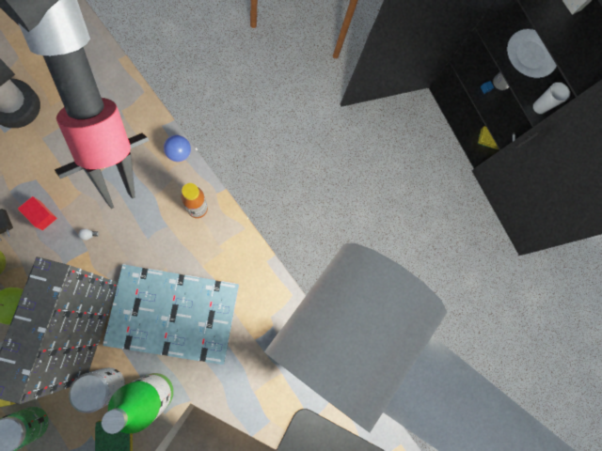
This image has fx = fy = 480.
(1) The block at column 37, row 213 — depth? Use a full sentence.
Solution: In camera coordinates, the block at column 37, row 213 has a depth of 960mm.
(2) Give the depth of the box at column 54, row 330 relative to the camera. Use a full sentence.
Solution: In this image, the depth of the box at column 54, row 330 is roughly 717mm.
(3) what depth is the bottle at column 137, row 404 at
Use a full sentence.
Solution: Measured from the camera, the bottle at column 137, row 404 is 733mm away.
